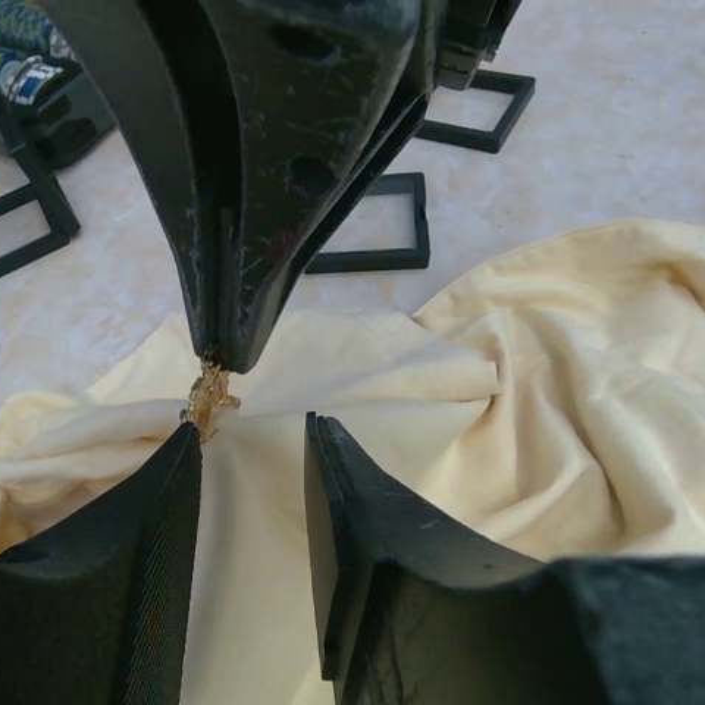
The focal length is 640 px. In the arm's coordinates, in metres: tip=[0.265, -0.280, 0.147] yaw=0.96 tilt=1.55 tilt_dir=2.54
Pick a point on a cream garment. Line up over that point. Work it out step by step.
Cream garment: pixel (552, 403)
Spot straight below the gripper: (258, 434)
Error right in the picture ≈ 0.102 m
Error up in the picture ≈ 0.076 m
Picture right, in the arm's axes = (cos(yaw), sin(yaw)) = (cos(0.96), sin(0.96)) = (0.574, 0.819)
Picture up, in the arm's axes = (-sin(yaw), cos(yaw)) = (-0.819, 0.574)
Move = error right × picture right + error up × picture up = 0.102 × (0.574, 0.819) + 0.076 × (-0.819, 0.574) = (-0.004, 0.127) m
Goal = tip + move = (0.265, -0.280) + (-0.004, 0.127) = (0.261, -0.153) m
Length of the move = √((-0.004)² + 0.127²) = 0.127 m
Lined up before the move (within 0.02 m)? 0.127 ≥ 0.02, so no
